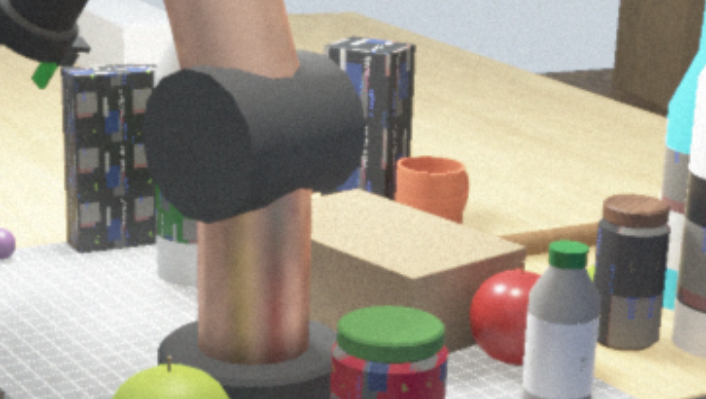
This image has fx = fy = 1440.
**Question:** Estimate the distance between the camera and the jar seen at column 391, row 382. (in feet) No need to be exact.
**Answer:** 3

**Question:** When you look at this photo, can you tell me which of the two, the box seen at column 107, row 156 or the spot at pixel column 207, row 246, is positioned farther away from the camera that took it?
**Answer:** box seen at column 107, row 156

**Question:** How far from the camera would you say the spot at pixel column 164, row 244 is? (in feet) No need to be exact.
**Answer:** 4

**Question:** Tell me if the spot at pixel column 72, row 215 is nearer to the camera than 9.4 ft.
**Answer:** yes

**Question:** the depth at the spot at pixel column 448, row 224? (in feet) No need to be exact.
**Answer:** 4

